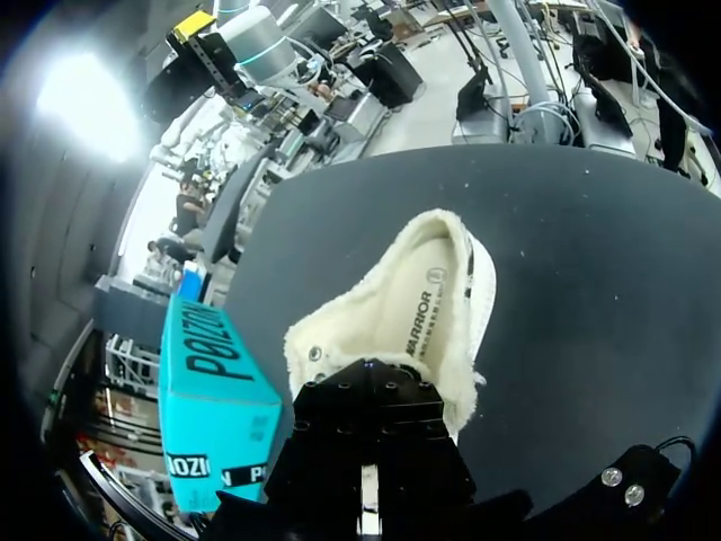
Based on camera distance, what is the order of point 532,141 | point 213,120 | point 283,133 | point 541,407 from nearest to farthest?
1. point 541,407
2. point 532,141
3. point 213,120
4. point 283,133

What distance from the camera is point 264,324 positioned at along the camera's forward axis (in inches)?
14.56

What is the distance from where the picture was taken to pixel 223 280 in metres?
1.142

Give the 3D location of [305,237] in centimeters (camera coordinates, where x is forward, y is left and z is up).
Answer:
(37.0, 9.9, 6.5)

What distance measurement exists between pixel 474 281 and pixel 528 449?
0.128m

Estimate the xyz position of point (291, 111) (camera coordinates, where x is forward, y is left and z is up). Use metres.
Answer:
(2.842, 1.166, 2.541)

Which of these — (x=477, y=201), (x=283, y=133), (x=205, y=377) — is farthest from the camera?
(x=283, y=133)

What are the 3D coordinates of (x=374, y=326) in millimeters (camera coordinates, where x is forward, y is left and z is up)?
(157, -5, -32)

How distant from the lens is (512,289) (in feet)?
0.508

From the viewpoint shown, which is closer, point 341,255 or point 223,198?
point 341,255

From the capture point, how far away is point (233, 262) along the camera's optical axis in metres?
1.118

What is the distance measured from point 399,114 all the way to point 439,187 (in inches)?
77.41

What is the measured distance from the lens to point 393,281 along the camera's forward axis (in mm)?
170

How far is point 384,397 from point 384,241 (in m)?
0.194

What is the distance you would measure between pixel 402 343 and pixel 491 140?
3.030 ft

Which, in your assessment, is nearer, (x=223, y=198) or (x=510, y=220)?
(x=510, y=220)

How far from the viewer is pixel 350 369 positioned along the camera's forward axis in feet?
0.333

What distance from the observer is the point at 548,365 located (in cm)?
11.9

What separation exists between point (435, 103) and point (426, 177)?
179.6 cm

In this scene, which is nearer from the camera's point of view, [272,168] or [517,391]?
[517,391]

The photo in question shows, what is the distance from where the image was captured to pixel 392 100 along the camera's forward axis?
169.5 centimetres

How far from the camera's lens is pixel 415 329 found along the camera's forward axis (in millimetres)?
158

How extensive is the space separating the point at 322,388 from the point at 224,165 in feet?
13.666
